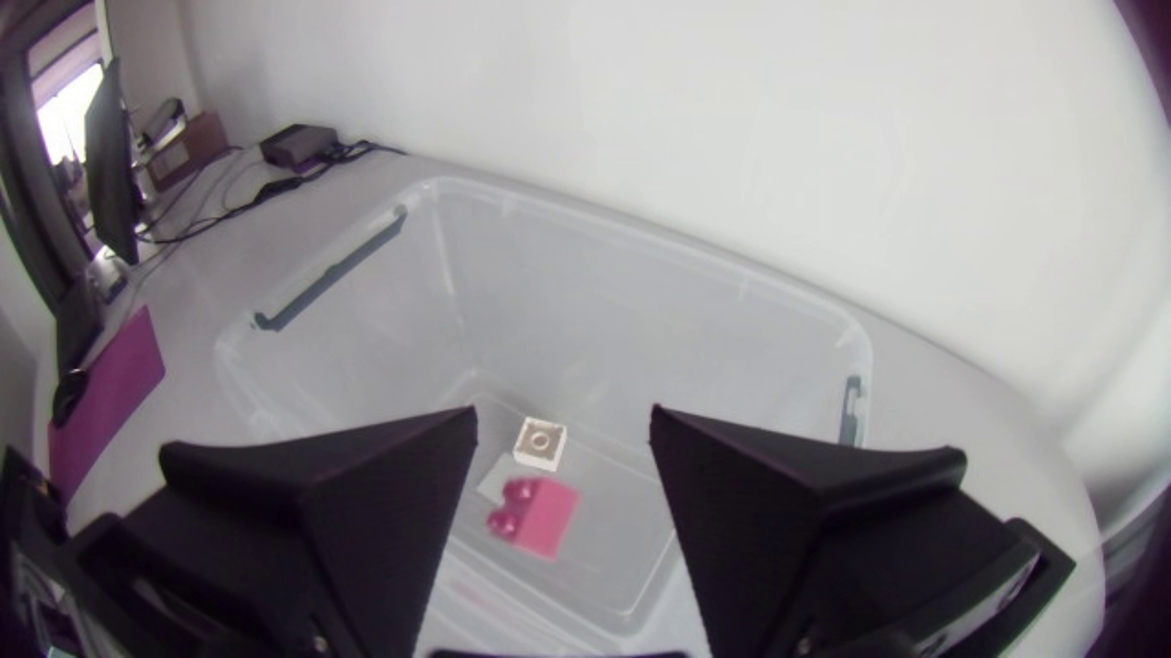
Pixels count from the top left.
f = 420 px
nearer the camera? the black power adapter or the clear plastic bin It's the clear plastic bin.
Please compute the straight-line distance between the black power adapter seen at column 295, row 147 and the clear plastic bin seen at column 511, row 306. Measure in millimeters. Around 742 millimeters.
